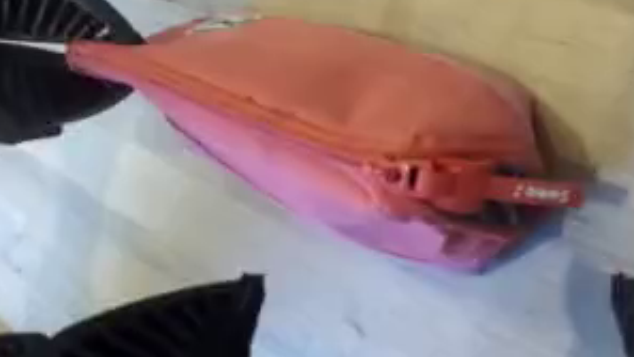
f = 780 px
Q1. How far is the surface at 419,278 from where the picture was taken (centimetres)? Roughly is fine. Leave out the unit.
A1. 35

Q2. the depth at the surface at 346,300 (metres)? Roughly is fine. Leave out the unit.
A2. 0.38

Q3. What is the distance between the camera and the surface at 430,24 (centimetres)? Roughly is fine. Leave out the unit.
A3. 35

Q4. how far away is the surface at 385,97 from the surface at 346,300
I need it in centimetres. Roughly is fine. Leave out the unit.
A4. 14

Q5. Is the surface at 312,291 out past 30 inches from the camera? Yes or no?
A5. no

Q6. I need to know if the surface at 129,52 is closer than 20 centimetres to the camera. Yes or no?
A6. no

